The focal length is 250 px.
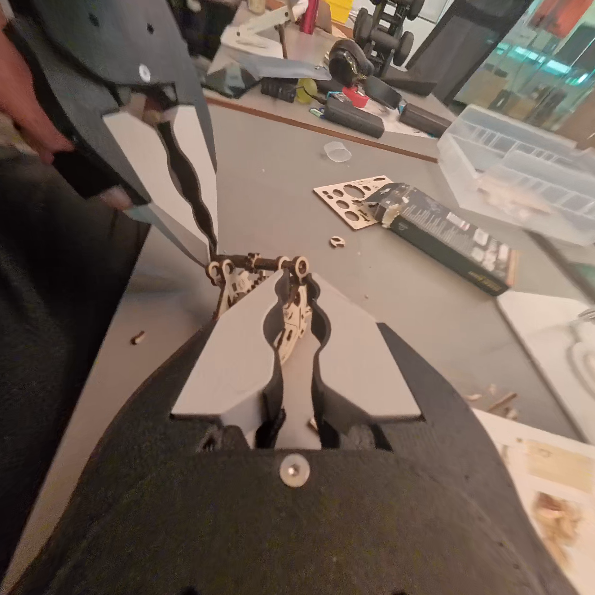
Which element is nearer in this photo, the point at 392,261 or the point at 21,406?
the point at 21,406

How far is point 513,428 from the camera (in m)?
0.173

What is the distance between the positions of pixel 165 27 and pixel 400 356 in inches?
8.01

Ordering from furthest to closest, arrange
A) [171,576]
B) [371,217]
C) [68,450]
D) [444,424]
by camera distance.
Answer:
[371,217]
[68,450]
[444,424]
[171,576]

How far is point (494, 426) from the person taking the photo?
0.565 ft

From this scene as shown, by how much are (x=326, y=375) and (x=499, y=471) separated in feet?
0.140

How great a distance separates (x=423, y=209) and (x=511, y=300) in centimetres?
15.5

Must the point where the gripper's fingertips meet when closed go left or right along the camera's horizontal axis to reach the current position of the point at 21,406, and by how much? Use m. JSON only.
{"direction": "left", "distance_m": 0.154}

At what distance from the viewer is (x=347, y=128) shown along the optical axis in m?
0.516

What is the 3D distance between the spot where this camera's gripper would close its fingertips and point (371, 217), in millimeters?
234

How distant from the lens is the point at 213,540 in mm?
41

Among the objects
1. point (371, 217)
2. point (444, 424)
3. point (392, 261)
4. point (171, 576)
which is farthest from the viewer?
point (371, 217)

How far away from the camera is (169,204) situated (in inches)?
5.94

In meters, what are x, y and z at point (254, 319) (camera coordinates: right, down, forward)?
(-0.017, 0.008, 0.095)

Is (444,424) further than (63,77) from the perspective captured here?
No

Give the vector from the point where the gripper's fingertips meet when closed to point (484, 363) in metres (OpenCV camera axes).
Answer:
(0.178, 0.078, 0.086)

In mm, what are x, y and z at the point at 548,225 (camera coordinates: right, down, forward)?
(441, -127, 439)

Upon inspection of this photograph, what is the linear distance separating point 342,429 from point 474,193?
1.593 ft

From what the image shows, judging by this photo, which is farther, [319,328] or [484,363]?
[484,363]

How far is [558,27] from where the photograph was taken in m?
3.293

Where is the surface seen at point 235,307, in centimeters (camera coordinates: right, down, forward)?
(-2.5, 0.4, 10.2)

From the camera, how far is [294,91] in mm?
509

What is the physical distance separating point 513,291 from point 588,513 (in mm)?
231

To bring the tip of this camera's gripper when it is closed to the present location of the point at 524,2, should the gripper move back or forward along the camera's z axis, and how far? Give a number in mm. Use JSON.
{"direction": "forward", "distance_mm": 767}

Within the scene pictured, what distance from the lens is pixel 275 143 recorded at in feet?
1.348

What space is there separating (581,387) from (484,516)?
1.051ft

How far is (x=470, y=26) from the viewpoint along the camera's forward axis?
1.105 metres
